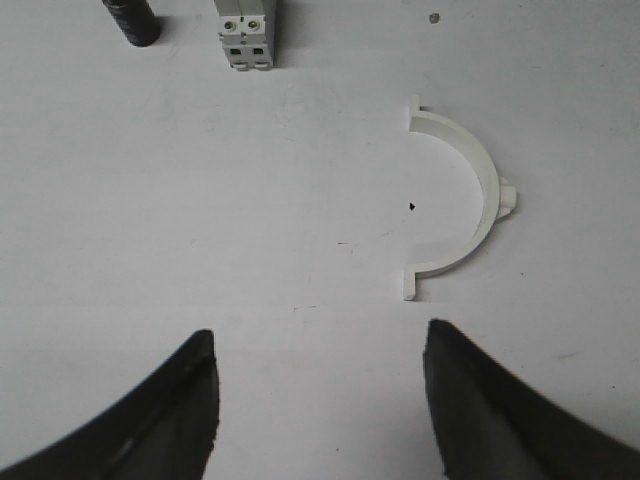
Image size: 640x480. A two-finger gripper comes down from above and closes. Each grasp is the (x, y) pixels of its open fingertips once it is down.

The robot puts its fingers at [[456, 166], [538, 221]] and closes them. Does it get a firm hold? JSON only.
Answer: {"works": false, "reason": "slips"}

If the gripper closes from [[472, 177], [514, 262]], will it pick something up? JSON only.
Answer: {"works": false, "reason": "finger_hits_object"}

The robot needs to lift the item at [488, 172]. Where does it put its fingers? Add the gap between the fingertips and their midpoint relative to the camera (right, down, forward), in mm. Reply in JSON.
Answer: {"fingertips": [[465, 199], [527, 203]], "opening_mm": 42, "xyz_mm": [127, -19, 349]}

